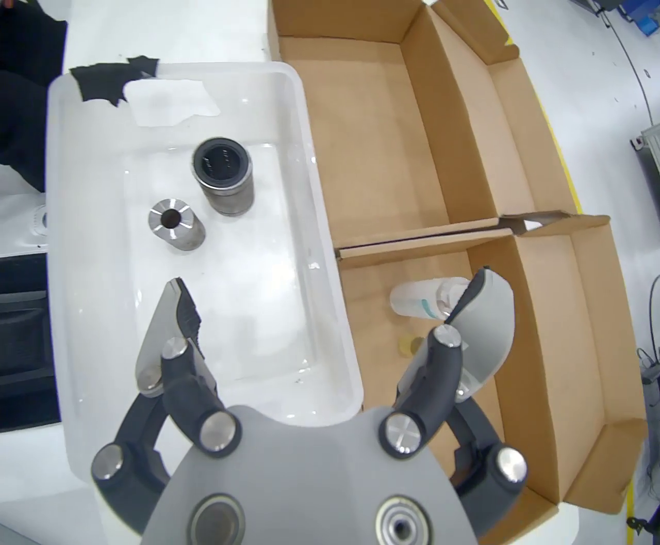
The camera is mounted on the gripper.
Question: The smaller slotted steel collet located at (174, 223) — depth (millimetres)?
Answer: 223 mm

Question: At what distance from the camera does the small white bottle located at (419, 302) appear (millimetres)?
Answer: 233 mm

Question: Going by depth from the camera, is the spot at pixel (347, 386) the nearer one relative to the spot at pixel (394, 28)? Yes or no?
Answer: yes

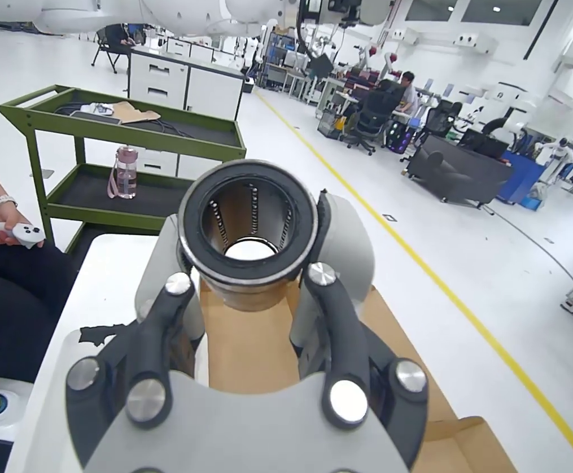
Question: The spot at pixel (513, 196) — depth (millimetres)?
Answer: 3233 mm

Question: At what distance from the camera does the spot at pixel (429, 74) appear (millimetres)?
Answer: 5566 mm

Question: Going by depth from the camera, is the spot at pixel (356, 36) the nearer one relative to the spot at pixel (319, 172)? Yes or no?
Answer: no

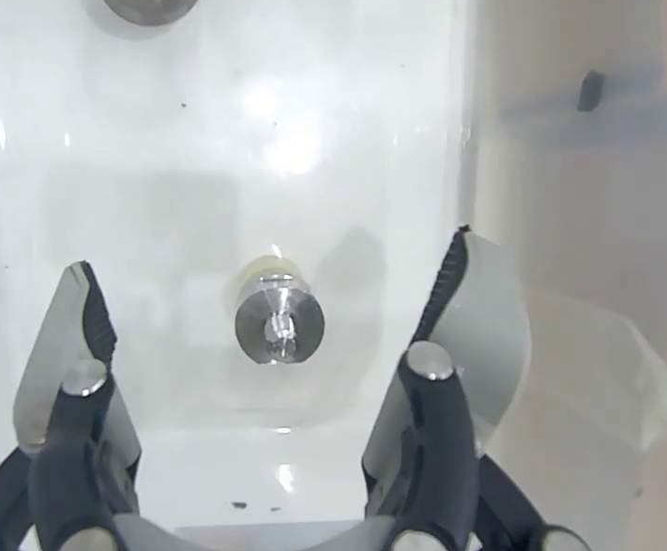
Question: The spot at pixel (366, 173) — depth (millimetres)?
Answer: 163 mm

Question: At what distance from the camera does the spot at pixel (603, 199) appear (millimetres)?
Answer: 114 mm

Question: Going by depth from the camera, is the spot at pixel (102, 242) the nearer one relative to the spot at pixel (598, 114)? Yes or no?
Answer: no

